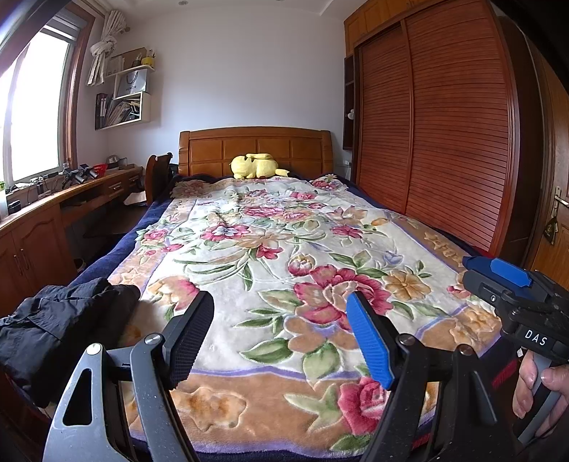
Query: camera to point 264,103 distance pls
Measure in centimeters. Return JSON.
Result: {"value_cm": 182.3}
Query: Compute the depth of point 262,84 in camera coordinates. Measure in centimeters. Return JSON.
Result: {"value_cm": 174.9}
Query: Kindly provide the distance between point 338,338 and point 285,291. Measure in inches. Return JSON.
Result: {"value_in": 7.6}
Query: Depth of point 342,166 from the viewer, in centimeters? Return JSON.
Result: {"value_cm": 217.4}
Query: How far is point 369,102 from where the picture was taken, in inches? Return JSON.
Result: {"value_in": 56.7}
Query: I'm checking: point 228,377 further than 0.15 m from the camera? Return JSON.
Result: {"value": true}
